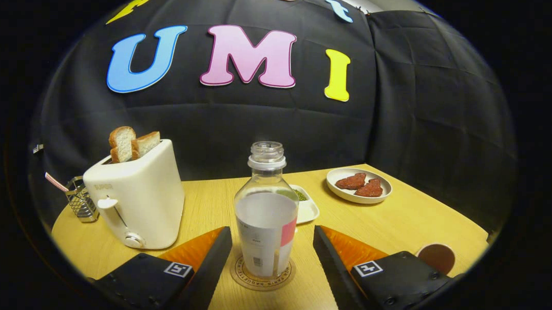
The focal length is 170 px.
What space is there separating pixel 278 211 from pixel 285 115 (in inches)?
20.99

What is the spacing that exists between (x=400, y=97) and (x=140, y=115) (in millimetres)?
1220

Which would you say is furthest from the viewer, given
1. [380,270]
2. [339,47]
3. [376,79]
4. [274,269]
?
[376,79]

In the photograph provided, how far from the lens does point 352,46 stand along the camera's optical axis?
2.197 ft

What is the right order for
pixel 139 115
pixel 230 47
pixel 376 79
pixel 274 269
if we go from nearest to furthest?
pixel 274 269 < pixel 139 115 < pixel 230 47 < pixel 376 79

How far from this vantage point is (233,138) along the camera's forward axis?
1.795 ft

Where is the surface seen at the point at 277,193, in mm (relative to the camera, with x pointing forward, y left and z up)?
(130, -1, -35)

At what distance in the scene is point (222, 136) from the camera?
0.53m

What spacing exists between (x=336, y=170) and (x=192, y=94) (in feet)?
1.74

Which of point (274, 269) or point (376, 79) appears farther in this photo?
point (376, 79)

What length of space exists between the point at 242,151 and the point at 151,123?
1.084 feet

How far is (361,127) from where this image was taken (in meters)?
0.82

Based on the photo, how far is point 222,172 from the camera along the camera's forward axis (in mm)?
559

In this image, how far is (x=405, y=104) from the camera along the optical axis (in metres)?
0.70

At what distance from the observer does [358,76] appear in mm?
732

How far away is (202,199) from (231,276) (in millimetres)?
241

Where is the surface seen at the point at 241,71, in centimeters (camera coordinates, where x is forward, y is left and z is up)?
(49.4, 11.5, 32.4)

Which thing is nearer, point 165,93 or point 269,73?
point 165,93

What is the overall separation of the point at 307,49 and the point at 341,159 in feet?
2.06

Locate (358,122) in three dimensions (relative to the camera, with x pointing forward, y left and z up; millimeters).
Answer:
(803, -434, 199)

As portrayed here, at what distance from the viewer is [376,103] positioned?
84.8 cm

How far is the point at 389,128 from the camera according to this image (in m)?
0.82

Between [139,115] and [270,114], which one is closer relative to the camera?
[139,115]
